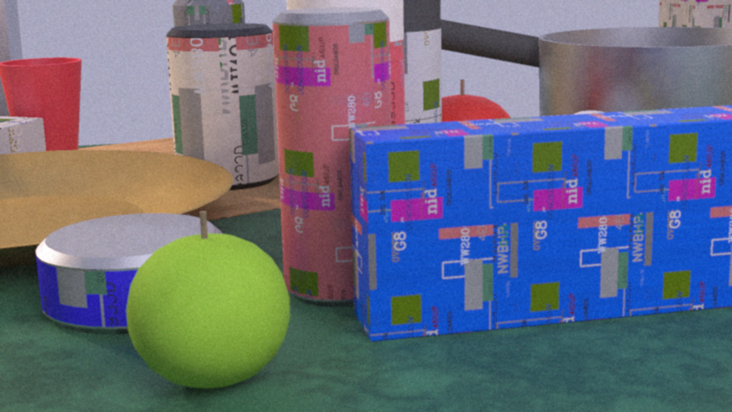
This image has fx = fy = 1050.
Compute the depth of the can at (x=225, y=98) in camera coordinates. Measure in cm. Number only. 70.5
For the surface at (x=265, y=89) and the surface at (x=29, y=288), which is farther from the camera? surface at (x=265, y=89)
In this image, is the cup at (x=46, y=96) over 40 cm away from the camera? Yes.
So how far away from us is the surface at (x=440, y=141) in this picture in cm? Number only. 42.5
Estimate the true distance between the cup at (x=46, y=96) and the can at (x=225, y=98). Measure in cm. Number only. 19.7
For the log: distance between the surface at (x=472, y=281) and the surface at (x=94, y=328) in cm? Number only. 16.4
Find the distance between the surface at (x=287, y=51) and the surface at (x=679, y=45). Measure in cm. Number only. 46.0
Estimate the distance from the camera to the surface at (x=679, y=45). Measure in cm. Number only. 82.0
